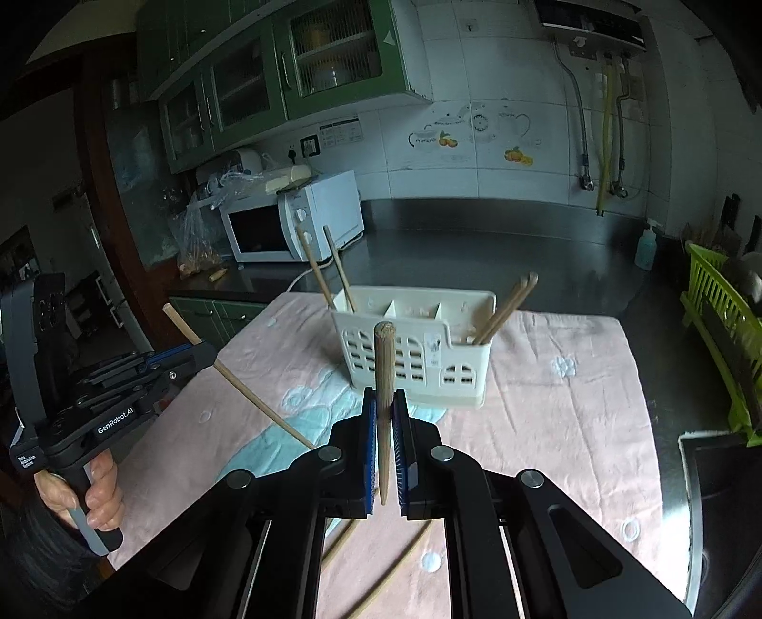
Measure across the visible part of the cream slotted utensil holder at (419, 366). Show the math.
Actual size ≈ 15.2 cm
Edge pixels: (409, 400), (415, 287)
Size in the image = √((415 − 409)² + (400 − 287)²) = 113 px
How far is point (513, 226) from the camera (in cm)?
92.1
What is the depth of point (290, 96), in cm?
62.9
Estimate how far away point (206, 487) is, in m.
0.307
